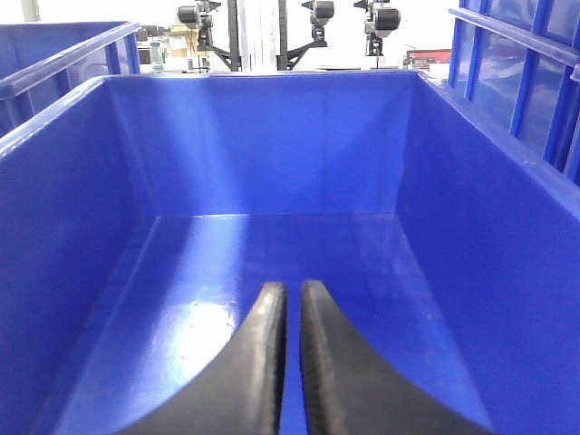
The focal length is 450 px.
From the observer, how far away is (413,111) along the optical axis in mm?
473

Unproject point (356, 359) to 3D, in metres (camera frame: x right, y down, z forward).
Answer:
(0.012, 0.028, 0.080)

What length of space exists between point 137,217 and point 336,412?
50.3 centimetres

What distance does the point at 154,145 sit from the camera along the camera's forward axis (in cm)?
50.1

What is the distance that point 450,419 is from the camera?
61mm

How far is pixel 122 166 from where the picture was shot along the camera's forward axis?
492mm

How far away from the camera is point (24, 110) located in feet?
1.58

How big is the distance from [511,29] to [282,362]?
709 mm

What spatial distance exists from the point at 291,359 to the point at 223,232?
0.20 metres

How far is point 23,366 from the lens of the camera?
0.30 meters

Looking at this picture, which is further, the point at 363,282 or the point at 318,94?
the point at 318,94

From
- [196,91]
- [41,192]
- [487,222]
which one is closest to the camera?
[487,222]

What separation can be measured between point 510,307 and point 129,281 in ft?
1.10

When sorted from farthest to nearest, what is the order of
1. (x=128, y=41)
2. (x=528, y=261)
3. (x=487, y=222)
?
(x=128, y=41) > (x=487, y=222) > (x=528, y=261)

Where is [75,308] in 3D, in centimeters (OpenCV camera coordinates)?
(-17.6, 8.7, 37.5)

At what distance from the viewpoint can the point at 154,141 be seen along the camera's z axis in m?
0.50

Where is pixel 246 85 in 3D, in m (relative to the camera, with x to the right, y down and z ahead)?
(-0.044, -0.123, 0.468)

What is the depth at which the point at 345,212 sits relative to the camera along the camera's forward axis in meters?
0.55

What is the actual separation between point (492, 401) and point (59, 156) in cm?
36.5

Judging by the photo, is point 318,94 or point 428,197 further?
point 318,94

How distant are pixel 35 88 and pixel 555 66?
61.7 centimetres

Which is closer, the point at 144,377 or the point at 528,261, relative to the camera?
the point at 528,261

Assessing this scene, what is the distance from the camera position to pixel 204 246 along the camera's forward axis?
0.49m
